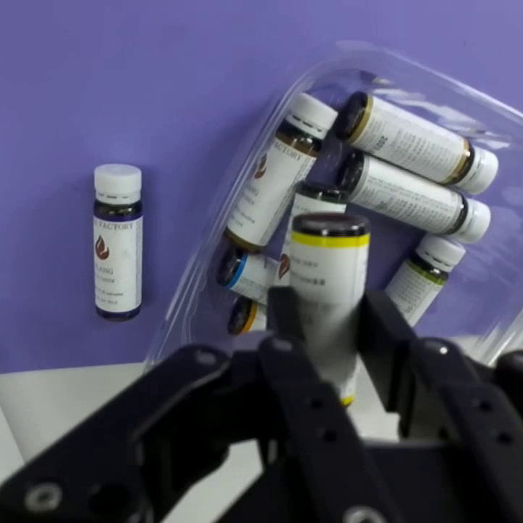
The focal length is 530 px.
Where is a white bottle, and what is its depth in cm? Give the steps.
Pixel: (117, 179)
Opposite edges: (118, 164), (118, 319)
Apparent size = 319 - 164 = 155 px
True size ~ 8.0 cm
Distance = focal length * true size / apparent size = 530 * 8.0 / 155 = 27.4 cm
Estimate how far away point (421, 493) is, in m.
0.085
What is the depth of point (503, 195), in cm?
28.5
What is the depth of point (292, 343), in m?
0.128
